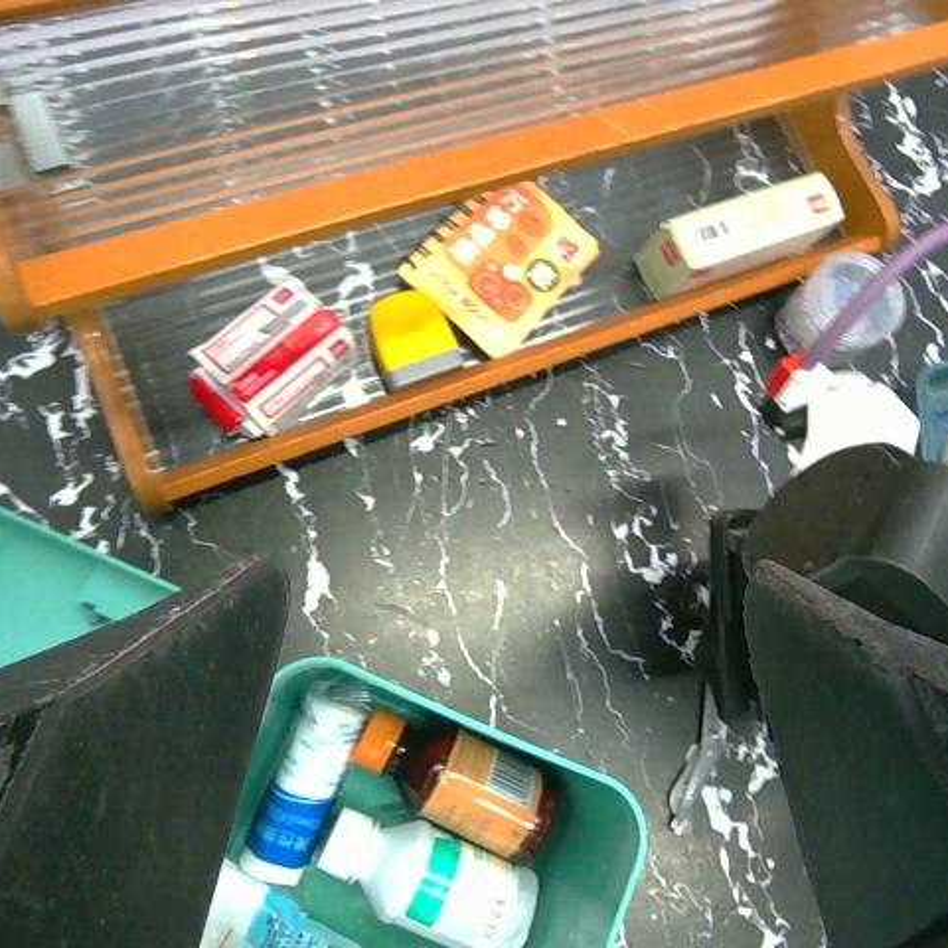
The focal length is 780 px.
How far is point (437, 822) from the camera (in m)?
0.363
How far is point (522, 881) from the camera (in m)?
0.358
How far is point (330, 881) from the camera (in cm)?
37.1
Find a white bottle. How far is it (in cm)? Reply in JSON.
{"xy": [437, 887], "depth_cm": 34.4}
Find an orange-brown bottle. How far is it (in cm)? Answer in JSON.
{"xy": [467, 785], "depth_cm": 35.7}
